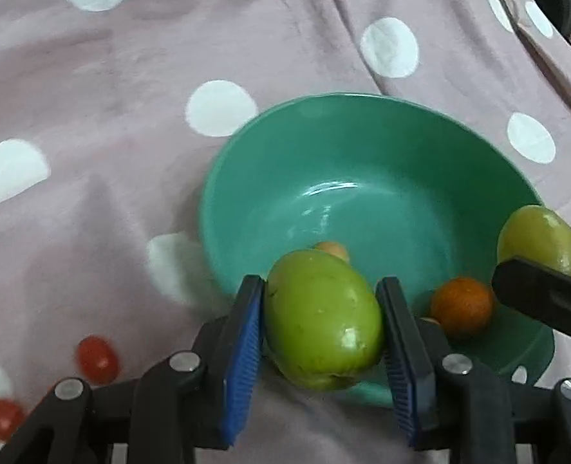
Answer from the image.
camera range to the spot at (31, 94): 26.1 centimetres.
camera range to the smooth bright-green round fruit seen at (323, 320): 9.6 centimetres.
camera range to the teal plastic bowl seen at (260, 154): 24.3 centimetres.
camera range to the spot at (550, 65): 38.7 centimetres.
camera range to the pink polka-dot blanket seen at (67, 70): 27.3 centimetres.
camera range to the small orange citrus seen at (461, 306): 21.8 centimetres.
